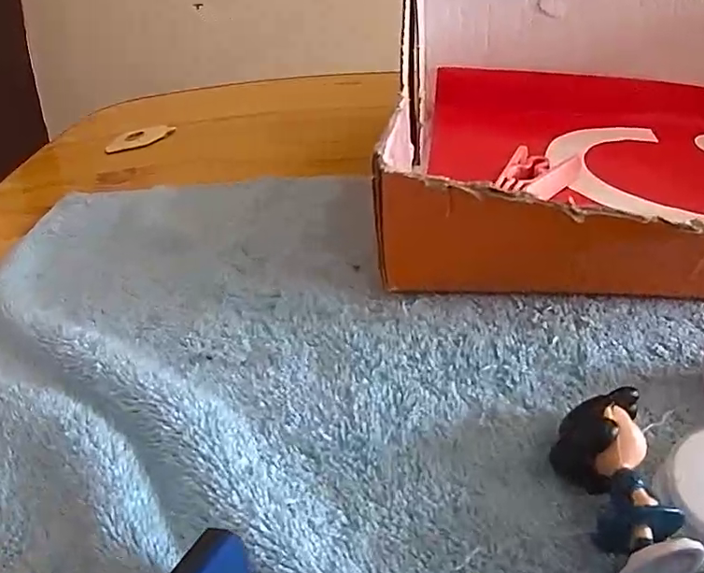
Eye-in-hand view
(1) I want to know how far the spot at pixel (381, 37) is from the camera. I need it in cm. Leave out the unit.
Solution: 122.0
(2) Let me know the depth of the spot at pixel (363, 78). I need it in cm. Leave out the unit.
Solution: 46.1
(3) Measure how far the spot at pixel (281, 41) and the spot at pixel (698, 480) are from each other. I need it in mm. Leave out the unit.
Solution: 1328
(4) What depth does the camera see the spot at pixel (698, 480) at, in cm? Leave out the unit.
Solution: 11.0
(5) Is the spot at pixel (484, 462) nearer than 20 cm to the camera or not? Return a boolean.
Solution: True
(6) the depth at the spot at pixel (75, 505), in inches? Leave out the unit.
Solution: 5.4
